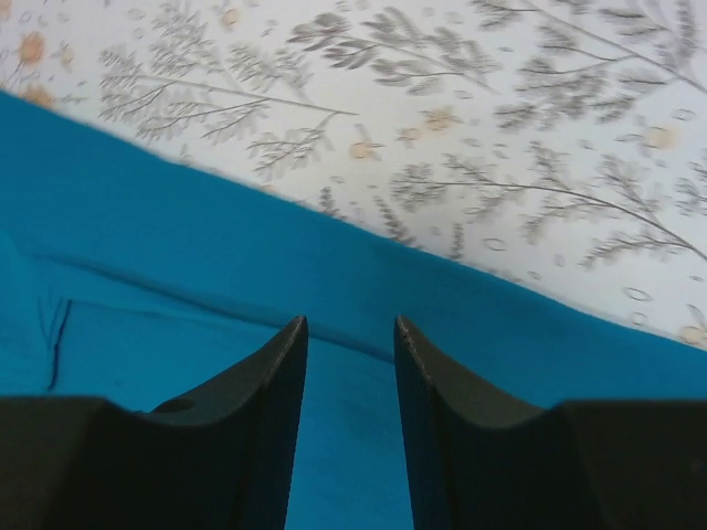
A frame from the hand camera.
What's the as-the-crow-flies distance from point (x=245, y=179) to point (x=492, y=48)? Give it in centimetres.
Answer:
My estimate is 14.4 centimetres.
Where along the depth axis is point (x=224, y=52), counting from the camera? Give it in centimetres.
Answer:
I'd say 24.2 centimetres.
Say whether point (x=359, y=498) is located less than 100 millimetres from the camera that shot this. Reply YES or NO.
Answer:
NO
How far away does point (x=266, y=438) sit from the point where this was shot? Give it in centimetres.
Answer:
8.0 centimetres from the camera.
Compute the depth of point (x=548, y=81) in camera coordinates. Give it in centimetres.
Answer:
The camera is 19.9 centimetres from point (x=548, y=81).
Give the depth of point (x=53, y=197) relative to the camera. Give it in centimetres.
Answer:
About 27.6 centimetres from the camera.
